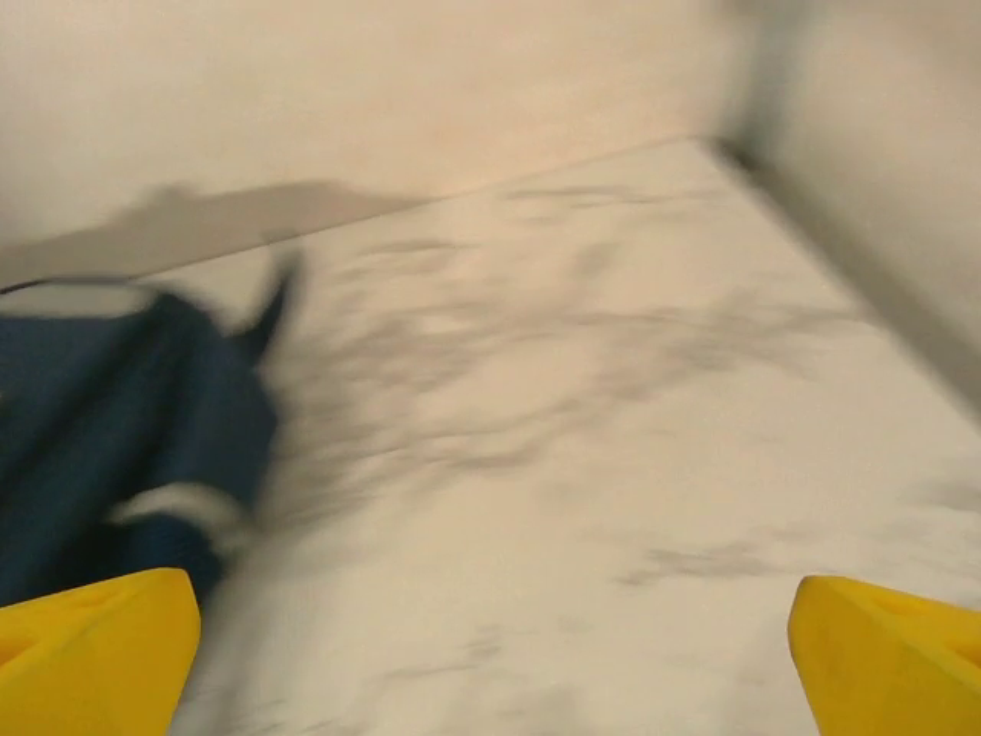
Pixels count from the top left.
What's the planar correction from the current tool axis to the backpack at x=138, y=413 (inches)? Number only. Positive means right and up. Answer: (-6.7, -2.6)
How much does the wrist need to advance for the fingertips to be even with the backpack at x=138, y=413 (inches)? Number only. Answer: 7.1
